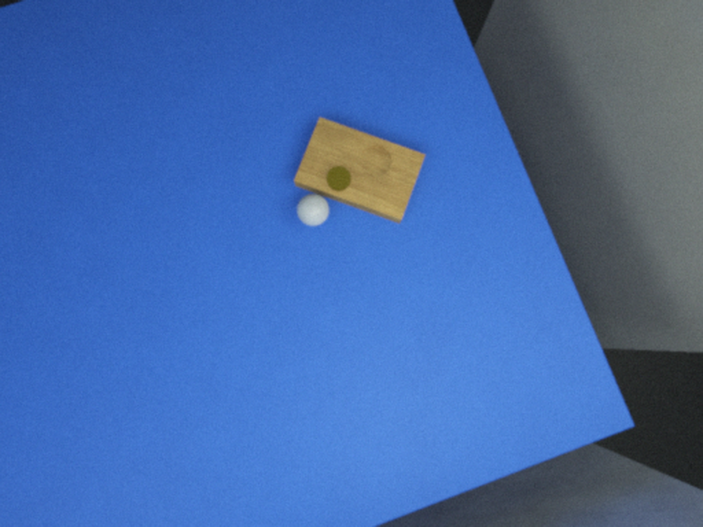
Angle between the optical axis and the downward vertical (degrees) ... 9
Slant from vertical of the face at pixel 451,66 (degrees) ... 90
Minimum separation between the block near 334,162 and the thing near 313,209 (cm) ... 0.7
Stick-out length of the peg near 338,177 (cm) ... 0.7
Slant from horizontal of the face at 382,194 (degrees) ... 0
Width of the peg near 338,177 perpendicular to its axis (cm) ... 3.3
